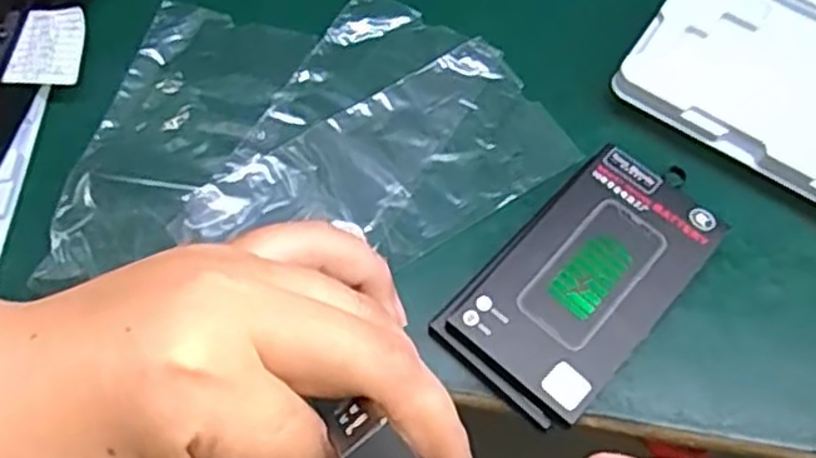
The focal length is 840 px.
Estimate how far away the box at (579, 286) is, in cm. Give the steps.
Edge pixels: (669, 184), (492, 386)
Real size ~ 13.5 cm
Size in the image = sqrt((669 - 492)**2 + (386 - 184)**2) = 269 px
Depth = focal length * real size / size in the image = 840 * 13.5 / 269 = 42.2 cm
